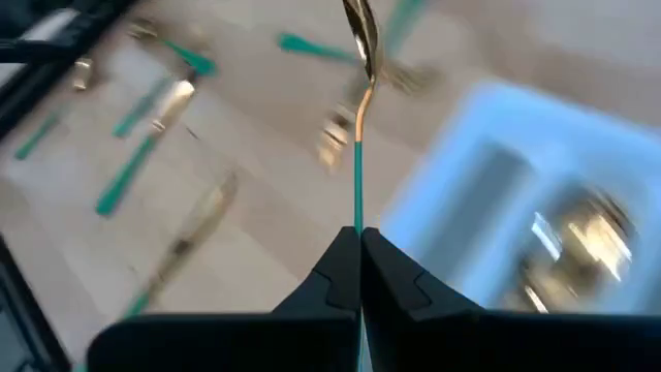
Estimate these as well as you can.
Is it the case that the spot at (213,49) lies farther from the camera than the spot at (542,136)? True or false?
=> True
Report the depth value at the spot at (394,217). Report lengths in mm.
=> 265
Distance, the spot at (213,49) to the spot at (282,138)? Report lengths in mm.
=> 183
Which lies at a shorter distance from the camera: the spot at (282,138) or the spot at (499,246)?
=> spot at (499,246)
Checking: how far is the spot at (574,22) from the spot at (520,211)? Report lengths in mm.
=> 180
